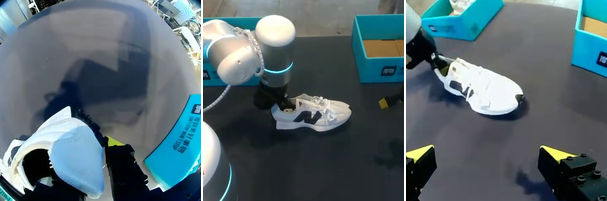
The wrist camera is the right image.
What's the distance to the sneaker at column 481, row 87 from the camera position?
37.7 centimetres.
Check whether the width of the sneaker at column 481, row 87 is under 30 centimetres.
Yes.
